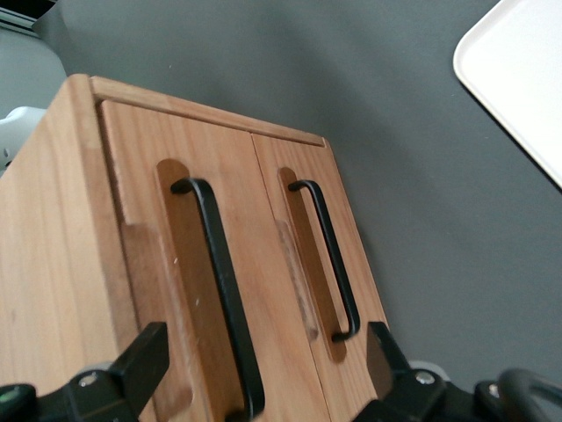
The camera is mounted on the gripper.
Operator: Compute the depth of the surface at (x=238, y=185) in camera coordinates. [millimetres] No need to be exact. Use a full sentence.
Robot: The surface at (x=238, y=185) lies at roughly 307 millimetres from the camera.
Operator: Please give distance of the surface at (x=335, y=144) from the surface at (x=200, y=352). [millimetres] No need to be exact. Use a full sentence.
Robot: The estimated distance from the surface at (x=200, y=352) to the surface at (x=335, y=144) is 338 millimetres.
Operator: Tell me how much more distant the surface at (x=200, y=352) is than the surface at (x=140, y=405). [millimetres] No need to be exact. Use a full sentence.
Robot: How much farther the surface at (x=200, y=352) is than the surface at (x=140, y=405) from the camera: 106 millimetres.
